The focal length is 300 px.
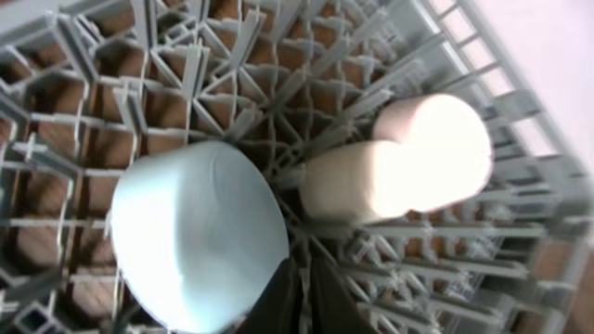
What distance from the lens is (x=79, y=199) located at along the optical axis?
0.228m

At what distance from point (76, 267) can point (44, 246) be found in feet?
0.087

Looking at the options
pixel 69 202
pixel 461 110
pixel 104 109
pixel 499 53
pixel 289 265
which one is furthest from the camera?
pixel 499 53

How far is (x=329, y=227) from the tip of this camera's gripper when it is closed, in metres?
0.162

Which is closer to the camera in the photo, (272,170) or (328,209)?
(328,209)

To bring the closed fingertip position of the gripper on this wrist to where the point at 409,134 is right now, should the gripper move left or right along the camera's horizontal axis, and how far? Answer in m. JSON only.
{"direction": "right", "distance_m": 0.095}

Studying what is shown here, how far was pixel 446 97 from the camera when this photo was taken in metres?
0.278

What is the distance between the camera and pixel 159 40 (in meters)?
0.256

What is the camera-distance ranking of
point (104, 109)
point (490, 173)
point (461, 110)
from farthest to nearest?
point (490, 173), point (461, 110), point (104, 109)

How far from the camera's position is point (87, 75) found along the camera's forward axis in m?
0.222

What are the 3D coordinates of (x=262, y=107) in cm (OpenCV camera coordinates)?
(-3.5, -5.8, 28.7)

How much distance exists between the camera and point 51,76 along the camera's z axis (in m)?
0.228

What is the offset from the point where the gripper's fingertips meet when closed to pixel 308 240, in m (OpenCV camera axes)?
(0.009, 0.035, 0.187)

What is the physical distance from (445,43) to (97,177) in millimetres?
378

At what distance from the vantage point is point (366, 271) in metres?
0.253

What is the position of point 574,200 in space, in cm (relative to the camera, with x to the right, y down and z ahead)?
(33.0, 4.0, 35.7)

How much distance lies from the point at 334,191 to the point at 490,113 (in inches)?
10.12

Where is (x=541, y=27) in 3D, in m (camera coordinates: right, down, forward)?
(0.300, -0.174, 0.370)

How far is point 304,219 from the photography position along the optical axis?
0.284 metres

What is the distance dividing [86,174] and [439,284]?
1.209ft

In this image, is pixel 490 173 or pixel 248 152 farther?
pixel 490 173

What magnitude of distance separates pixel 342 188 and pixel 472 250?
0.801ft

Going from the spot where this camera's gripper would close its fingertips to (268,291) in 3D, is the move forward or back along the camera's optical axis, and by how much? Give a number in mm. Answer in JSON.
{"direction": "back", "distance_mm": 23}

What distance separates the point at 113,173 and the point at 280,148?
0.460 ft

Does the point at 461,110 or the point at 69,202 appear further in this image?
the point at 461,110

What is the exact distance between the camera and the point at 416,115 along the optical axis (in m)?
0.262

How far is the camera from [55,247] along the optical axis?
0.218 m
